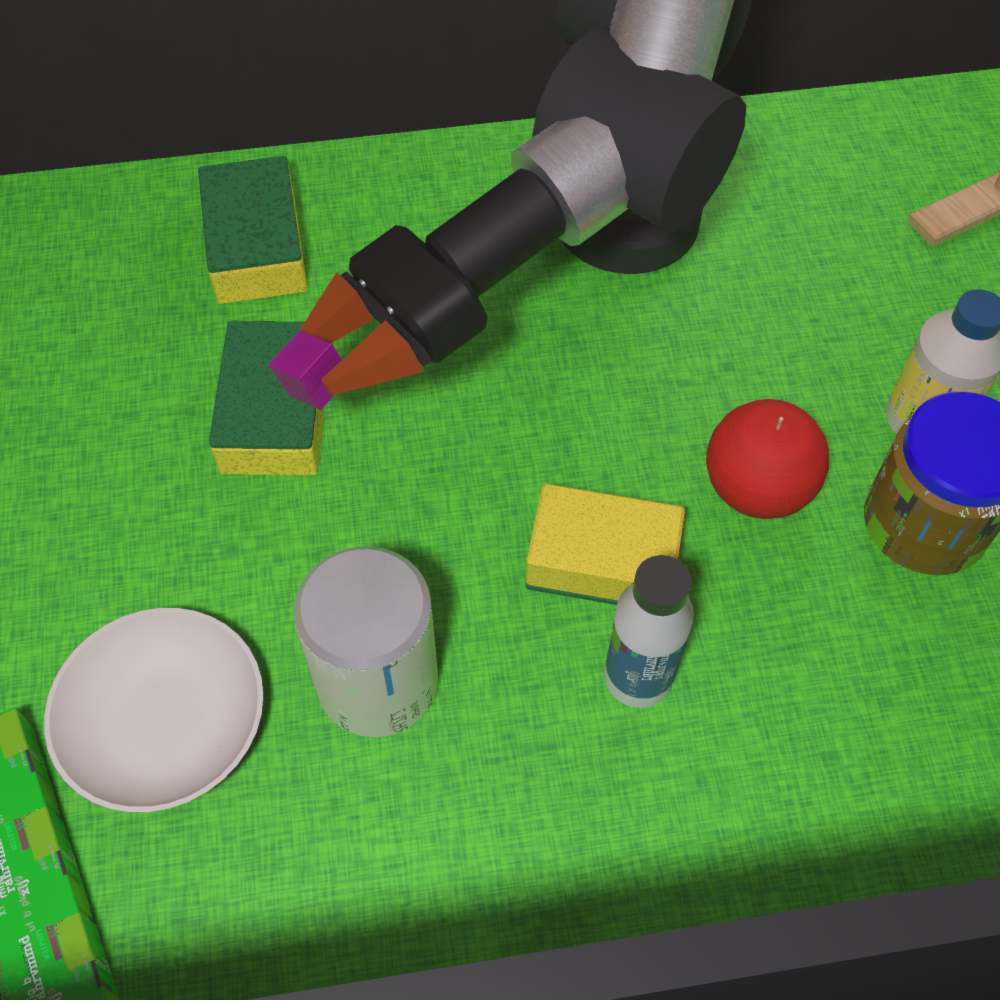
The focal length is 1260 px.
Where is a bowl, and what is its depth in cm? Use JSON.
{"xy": [153, 710], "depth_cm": 75.7}
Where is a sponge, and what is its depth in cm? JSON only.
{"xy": [596, 541], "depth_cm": 78.0}
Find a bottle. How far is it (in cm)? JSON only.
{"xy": [649, 632], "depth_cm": 68.1}
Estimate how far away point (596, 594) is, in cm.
79.1
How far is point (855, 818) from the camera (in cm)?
73.0
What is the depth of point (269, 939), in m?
0.693
